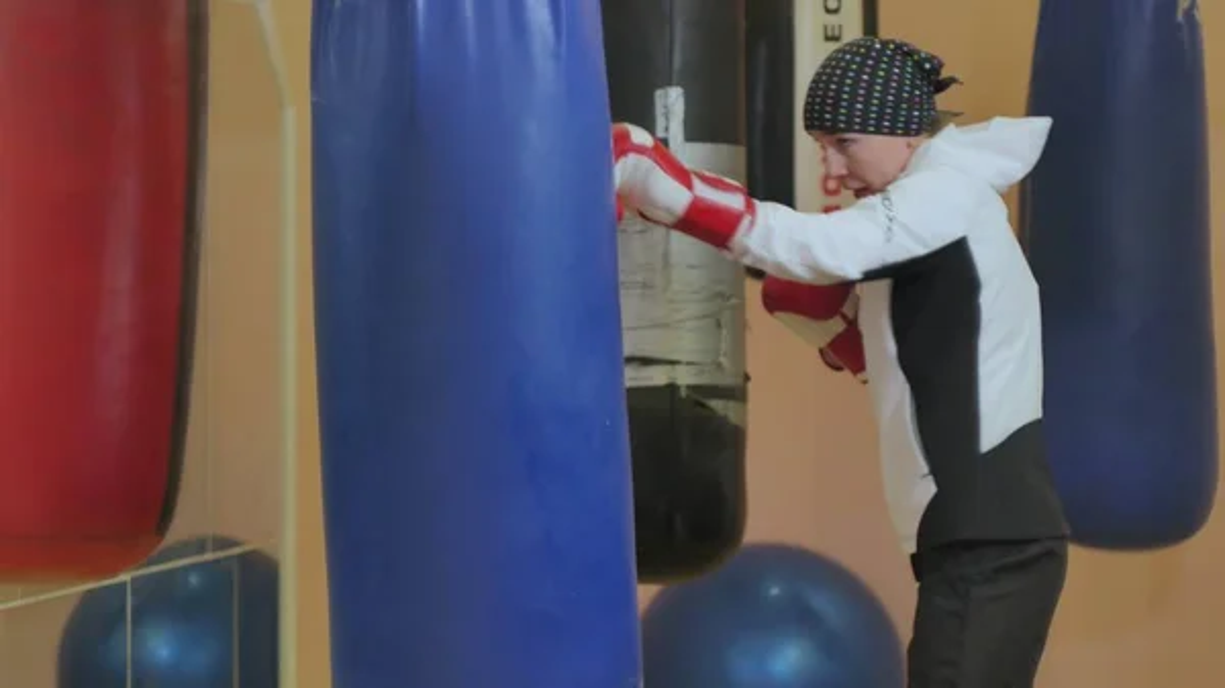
How far from the camera would you say the red and white boxing glove at (676, 190) is? The red and white boxing glove at (676, 190) sits about 3.14 m away.
what depth is the white and black jacket at (942, 331) at Roughly 3.37 m.
distance camera the polka dot bandana at (876, 90) Its depth is about 3.42 m.
How much distance separates the camera from the spot at pixel (309, 558)? About 4.53 m from the camera.
does the spot at pixel (572, 474) exceed 2 m in distance from the camera Yes.
Could you estimate how far the spot at pixel (993, 325) is from the camera? 3.38 m.
Depth reading at the spot at pixel (172, 150)? Maybe 2.92 m.
